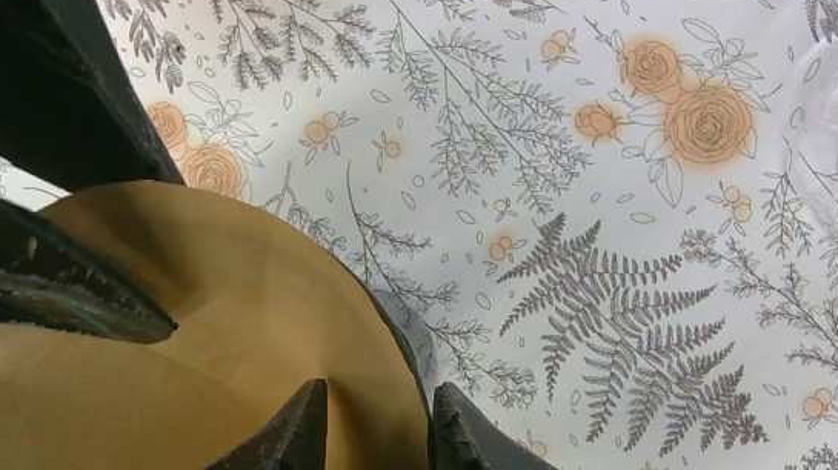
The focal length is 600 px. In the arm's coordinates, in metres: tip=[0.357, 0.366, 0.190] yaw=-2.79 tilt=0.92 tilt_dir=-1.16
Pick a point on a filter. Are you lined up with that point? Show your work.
Filter: at (82, 400)
Spot straight below the gripper: (377, 395)
Error right in the picture ≈ -0.069 m
Error up in the picture ≈ 0.000 m
Picture right, in the arm's axes = (cos(yaw), sin(yaw)) = (cos(-2.79), sin(-2.79)) = (-0.939, -0.344)
Picture up, in the arm's axes = (-sin(yaw), cos(yaw)) = (0.344, -0.939)
Move = error right * picture right + error up * picture up = -0.069 * (-0.939, -0.344) + 0.000 * (0.344, -0.939) = (0.065, 0.024) m
New position = tip + move = (0.357, 0.366) + (0.065, 0.024) = (0.422, 0.390) m
Length of the move = sqrt(0.065^2 + 0.024^2) = 0.069 m
Lined up (within 0.02 m)? 0.069 >= 0.02, so no
